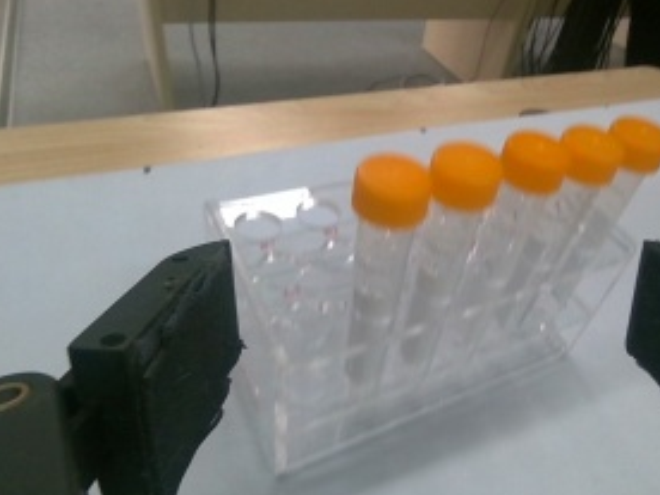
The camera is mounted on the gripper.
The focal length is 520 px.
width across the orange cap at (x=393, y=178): 2.0 centimeters
